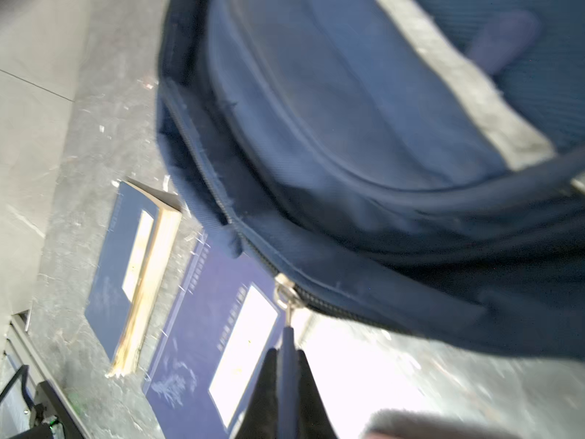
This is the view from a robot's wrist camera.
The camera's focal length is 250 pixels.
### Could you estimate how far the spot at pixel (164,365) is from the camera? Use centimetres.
24.3 cm

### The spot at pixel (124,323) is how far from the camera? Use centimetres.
27.1 cm

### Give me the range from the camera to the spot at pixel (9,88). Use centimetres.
43.7 cm

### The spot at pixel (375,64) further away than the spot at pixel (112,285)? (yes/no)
no

